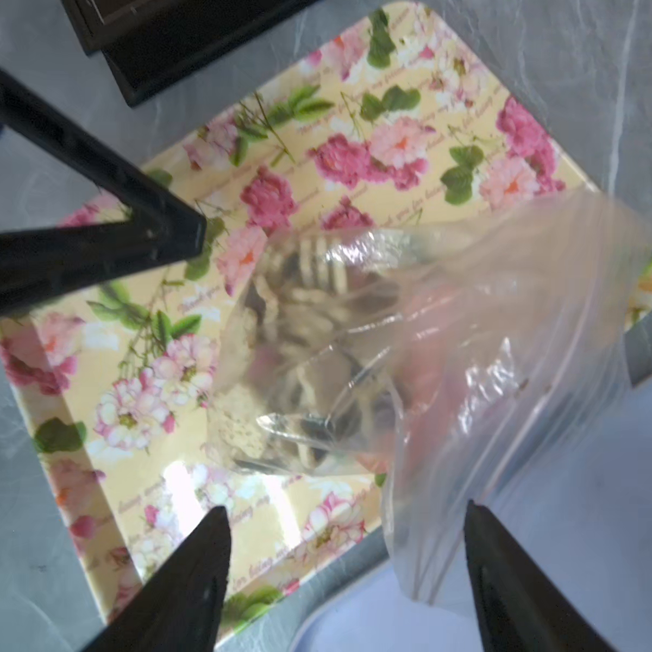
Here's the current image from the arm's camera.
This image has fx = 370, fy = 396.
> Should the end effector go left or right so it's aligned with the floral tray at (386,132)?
right
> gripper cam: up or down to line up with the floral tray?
up
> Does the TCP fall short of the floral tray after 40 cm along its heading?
no
